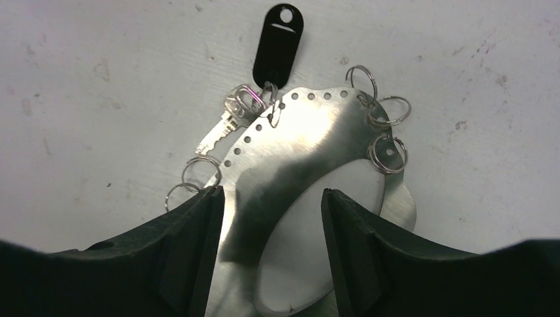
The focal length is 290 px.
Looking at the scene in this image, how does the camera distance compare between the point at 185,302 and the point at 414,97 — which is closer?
the point at 185,302

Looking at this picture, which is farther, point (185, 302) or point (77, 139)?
point (77, 139)

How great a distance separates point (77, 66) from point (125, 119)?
4.8cm

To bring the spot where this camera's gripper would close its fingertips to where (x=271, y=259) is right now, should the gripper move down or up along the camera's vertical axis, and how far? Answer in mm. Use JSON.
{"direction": "down", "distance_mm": 46}

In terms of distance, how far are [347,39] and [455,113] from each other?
7.7 cm

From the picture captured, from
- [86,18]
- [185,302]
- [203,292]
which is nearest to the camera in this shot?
[185,302]

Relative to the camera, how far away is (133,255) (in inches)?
2.41

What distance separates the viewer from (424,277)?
0.051 metres

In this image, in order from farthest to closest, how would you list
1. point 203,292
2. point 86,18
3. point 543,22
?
point 86,18 > point 543,22 > point 203,292

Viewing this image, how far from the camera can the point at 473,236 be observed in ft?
0.553

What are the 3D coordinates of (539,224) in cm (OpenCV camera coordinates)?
(15.2, 3.9, 16.5)

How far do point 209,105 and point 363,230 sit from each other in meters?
0.128

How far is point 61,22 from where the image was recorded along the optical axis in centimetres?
18.6

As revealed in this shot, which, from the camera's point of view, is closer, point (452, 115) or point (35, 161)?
point (452, 115)

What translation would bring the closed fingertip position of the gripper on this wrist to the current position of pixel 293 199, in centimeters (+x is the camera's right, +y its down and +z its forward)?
(1.3, 0.7, 2.7)

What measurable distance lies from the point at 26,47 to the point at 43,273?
220mm

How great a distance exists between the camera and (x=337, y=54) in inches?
6.75

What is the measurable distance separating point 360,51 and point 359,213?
0.109 m

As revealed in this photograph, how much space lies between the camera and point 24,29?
18.9 centimetres

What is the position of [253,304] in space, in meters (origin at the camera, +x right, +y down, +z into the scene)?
(-0.015, 0.093, 0.181)

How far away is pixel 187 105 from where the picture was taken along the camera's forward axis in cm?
18.1

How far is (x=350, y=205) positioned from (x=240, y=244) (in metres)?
0.092

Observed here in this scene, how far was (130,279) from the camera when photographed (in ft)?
0.186

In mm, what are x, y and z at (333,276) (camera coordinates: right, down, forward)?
(25, 53, 127)

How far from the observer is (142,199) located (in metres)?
0.185

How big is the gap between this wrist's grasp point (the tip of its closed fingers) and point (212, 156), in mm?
53

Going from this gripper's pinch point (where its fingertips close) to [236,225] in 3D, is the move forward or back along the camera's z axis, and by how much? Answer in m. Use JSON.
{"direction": "forward", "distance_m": 0.031}
